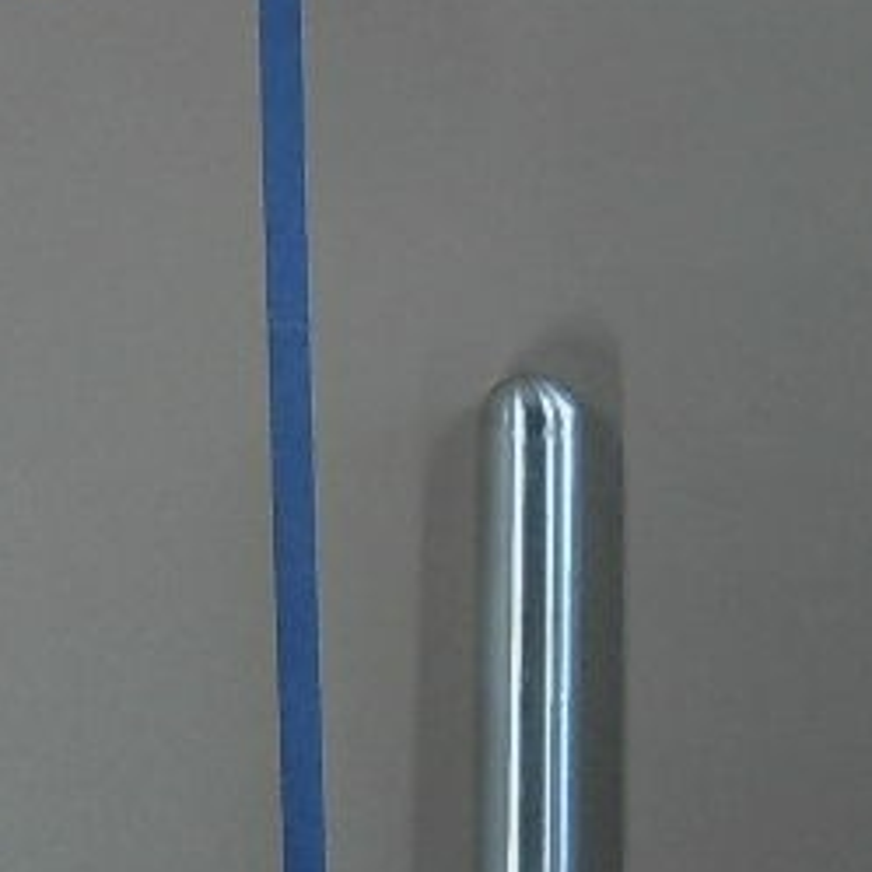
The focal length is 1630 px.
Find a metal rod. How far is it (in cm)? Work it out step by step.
Location: (534, 428)
Edge pixels: (485, 754), (579, 755)
Apparent size = √((579 − 485)² + (755 − 754)²) = 94 px
Actual size ≈ 2.2 cm
Distance from the camera = focal length × actual size / apparent size = 1630 × 2.2 / 94 = 38.1 cm
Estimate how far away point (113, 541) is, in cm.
38.1
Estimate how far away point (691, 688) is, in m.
0.384
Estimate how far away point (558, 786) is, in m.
0.375
